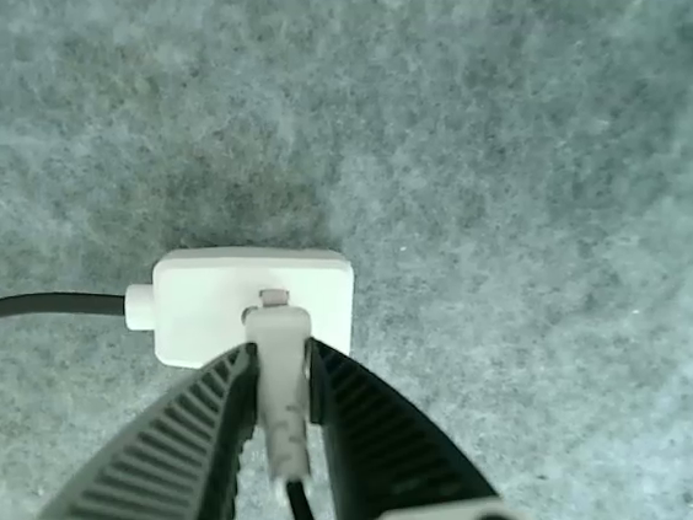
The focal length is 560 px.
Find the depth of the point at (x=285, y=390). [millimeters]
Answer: around 127 millimeters
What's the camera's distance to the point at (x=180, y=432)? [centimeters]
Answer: around 9.7 centimeters
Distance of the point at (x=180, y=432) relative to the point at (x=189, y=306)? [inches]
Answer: around 2.7 inches
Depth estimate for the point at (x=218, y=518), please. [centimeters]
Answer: around 8.8 centimeters
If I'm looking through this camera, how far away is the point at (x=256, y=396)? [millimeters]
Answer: around 125 millimeters
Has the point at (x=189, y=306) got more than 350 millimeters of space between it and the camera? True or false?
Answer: false
